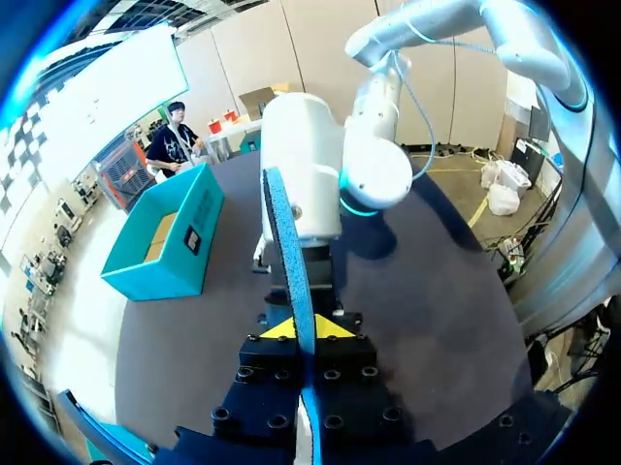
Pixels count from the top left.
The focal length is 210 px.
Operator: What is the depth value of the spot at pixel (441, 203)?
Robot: About 0.442 m
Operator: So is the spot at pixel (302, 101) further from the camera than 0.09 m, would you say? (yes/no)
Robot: Yes
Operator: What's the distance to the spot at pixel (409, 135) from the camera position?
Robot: About 1.866 m
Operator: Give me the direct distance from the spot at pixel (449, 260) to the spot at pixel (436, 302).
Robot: About 0.102 m
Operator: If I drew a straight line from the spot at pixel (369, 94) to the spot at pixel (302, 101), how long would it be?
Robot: About 0.213 m
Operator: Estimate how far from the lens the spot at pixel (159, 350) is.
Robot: About 0.323 m
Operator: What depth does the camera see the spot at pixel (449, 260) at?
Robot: About 0.345 m
